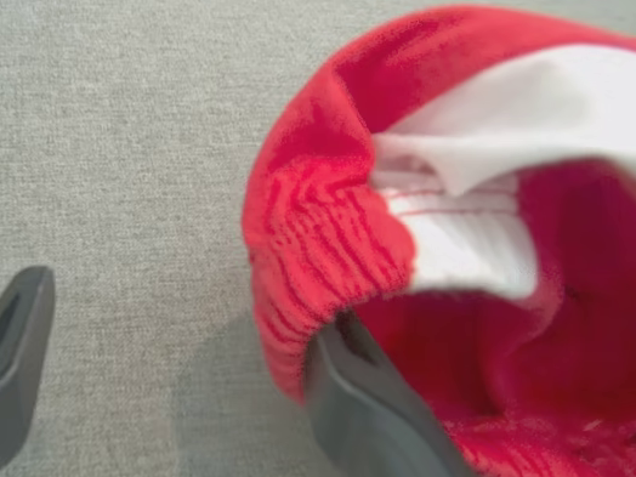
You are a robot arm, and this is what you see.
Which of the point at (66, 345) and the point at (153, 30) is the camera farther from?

the point at (153, 30)

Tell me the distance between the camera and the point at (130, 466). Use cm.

around 13 cm

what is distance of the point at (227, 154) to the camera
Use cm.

around 20 cm

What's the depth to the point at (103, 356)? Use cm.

around 14 cm

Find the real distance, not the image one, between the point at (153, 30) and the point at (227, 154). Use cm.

around 7 cm

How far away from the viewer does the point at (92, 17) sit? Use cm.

around 22 cm

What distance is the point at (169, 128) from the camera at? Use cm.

around 20 cm

